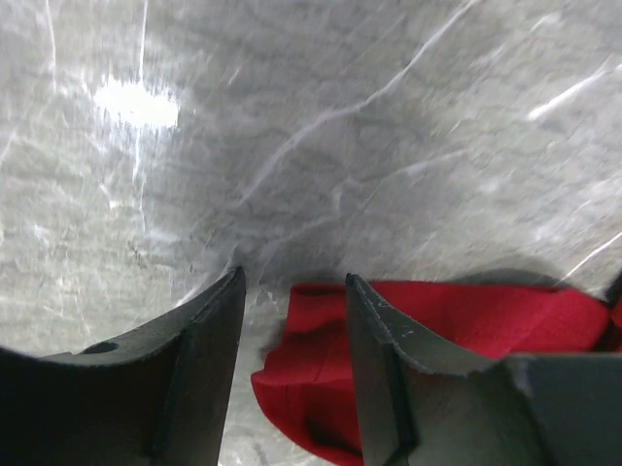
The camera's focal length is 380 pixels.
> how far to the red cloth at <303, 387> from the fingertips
6.7 cm
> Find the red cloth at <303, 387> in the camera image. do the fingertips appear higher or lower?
higher
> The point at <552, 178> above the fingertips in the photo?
yes
